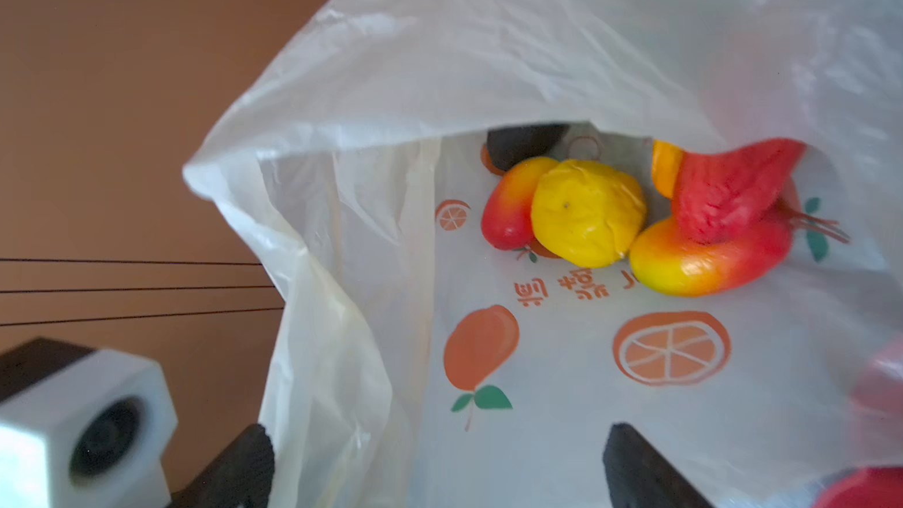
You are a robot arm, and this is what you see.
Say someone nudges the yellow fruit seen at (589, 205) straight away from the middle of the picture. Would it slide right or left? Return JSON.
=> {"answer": "right"}
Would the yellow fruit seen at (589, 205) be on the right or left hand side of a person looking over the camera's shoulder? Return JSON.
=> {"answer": "right"}
